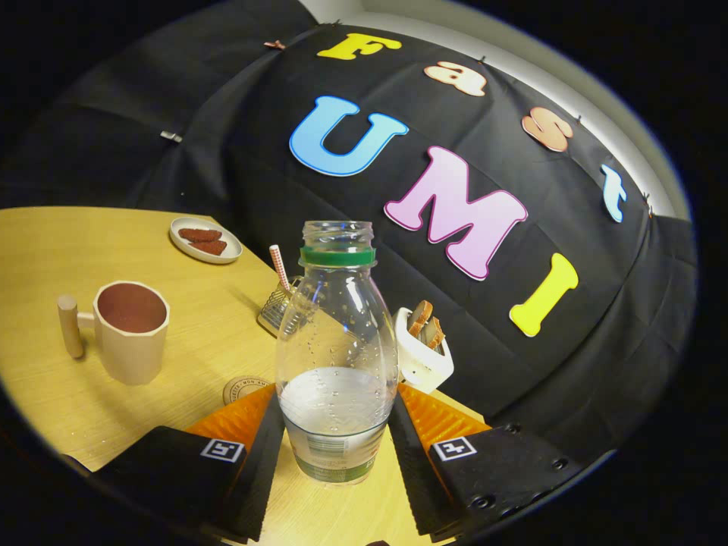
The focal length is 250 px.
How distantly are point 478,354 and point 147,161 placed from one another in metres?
1.431

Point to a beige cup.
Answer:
[130,330]

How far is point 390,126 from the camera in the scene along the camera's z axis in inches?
24.53

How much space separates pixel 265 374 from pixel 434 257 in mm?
519

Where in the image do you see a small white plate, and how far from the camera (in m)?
[205,240], 0.567 m

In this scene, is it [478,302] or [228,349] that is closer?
[228,349]

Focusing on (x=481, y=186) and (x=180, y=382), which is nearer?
(x=180, y=382)

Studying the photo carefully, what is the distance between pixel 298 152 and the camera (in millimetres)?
669

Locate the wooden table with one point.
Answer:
(36, 251)

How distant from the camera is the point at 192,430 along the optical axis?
0.066 meters

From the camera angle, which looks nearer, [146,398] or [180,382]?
[146,398]

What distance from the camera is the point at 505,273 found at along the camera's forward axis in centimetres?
62.9

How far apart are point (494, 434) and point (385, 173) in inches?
27.37

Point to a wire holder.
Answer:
(276, 307)

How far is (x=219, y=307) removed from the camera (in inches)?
16.03

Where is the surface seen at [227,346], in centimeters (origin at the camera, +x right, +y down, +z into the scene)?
(-21.1, 13.1, 33.2)

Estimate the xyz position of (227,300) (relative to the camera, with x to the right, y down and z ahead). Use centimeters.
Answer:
(-27.3, 6.2, 44.2)

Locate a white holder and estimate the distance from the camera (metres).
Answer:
(422, 350), 0.327 metres

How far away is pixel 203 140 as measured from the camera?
68.5cm

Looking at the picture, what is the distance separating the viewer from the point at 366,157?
64.3cm

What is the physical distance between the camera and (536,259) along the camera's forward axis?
61.4 cm

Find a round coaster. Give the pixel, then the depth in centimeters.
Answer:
(240,387), 25.6 centimeters

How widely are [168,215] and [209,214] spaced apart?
16.3cm
